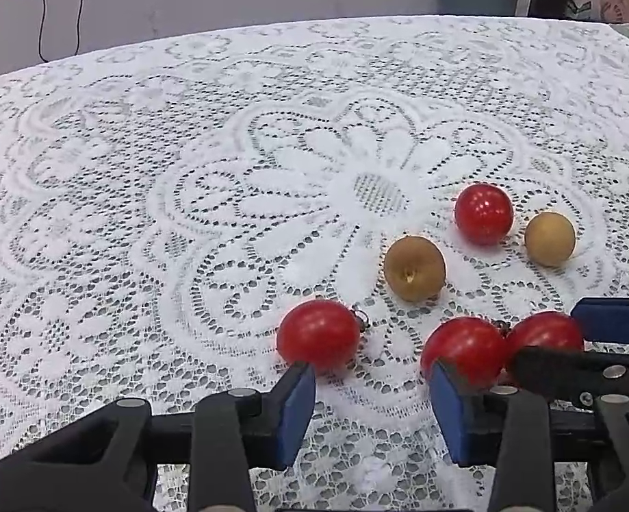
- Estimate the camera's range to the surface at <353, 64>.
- ~401 millimetres
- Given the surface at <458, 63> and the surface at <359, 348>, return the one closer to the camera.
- the surface at <359, 348>
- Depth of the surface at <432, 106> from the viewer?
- ~349 millimetres
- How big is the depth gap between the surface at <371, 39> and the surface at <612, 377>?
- ~318 millimetres
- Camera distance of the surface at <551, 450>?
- ~74 millimetres
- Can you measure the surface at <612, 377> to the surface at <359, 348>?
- ~103 millimetres
